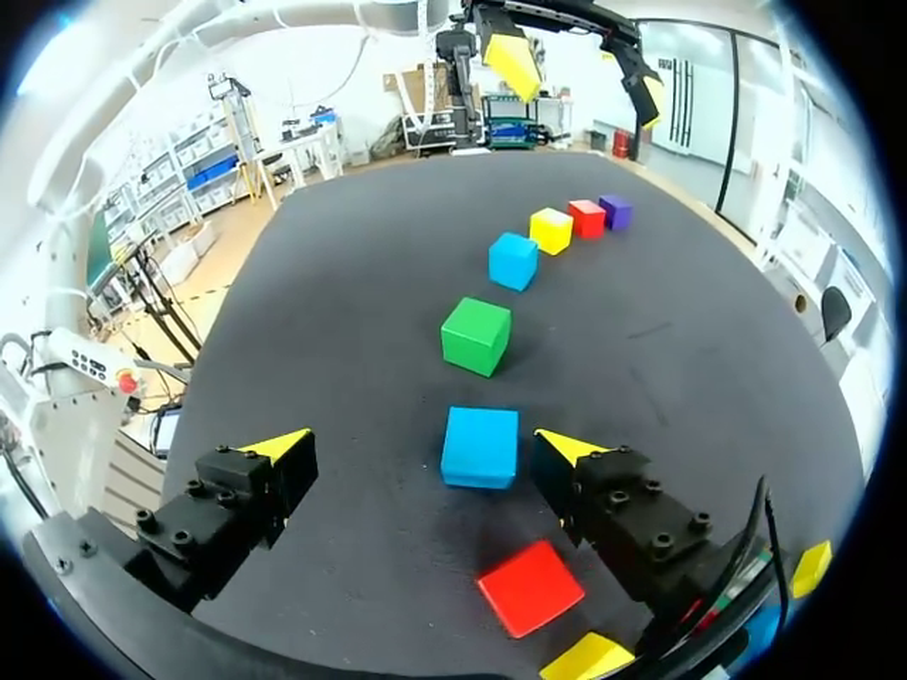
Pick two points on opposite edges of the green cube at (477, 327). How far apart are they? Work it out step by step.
True span ≈ 3.9 cm
Edges: (462, 367), (487, 304)
Apparent span = √((487 − 462)² + (367 − 304)²) = 68 px
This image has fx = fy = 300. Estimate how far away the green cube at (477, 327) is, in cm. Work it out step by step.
Distance = focal length × true span ÷ apparent span = 300 × 3.9 ÷ 68 = 17.2 cm
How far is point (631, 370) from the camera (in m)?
0.160
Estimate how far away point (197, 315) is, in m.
1.617
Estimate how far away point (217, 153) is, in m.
2.861
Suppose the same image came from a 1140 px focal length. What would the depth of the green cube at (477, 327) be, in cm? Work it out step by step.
Distance = focal length × true span ÷ apparent span = 1140 × 3.9 ÷ 68 = 65.4 cm
